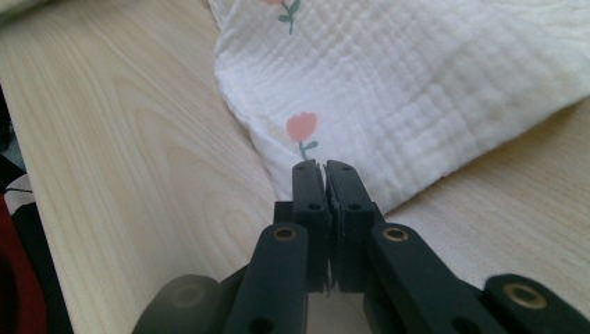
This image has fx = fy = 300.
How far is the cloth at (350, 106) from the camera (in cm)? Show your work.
Actual span ~ 13.9 cm
Opposite edges: (228, 106), (565, 106)
Apparent span = 565 - 228 = 337 px
Depth = focal length * actual span / apparent span = 300 * 13.9 / 337 = 12.4 cm
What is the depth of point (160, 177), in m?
0.143
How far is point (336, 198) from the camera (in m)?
0.082
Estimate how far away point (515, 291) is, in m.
0.053
